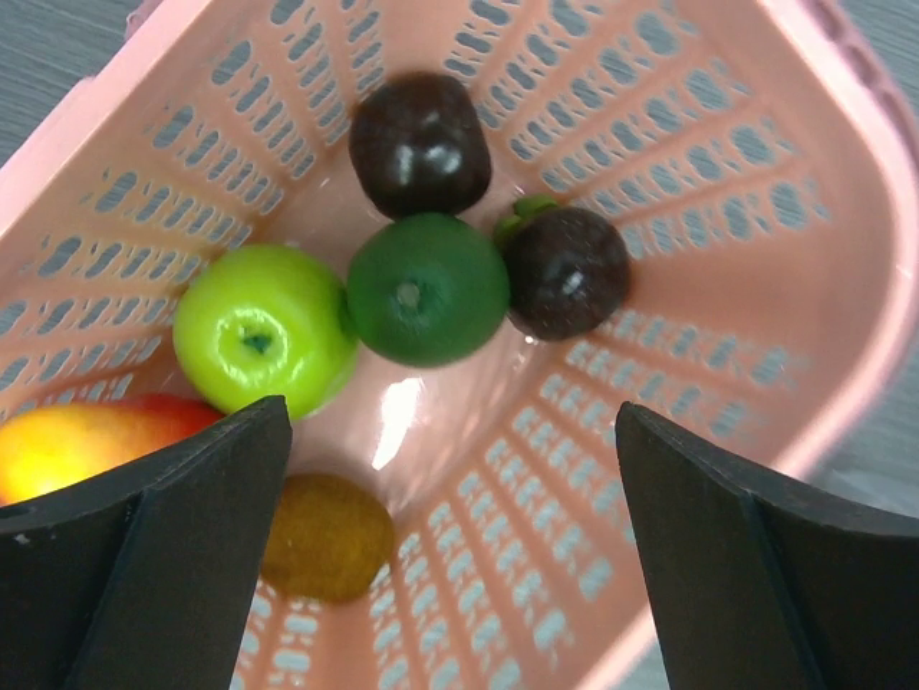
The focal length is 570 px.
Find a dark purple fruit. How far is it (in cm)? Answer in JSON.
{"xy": [417, 143], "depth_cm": 23.7}
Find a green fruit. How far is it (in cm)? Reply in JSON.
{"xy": [428, 293], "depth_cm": 21.0}
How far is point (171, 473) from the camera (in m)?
0.09
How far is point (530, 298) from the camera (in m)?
0.26
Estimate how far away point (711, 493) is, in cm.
9.3
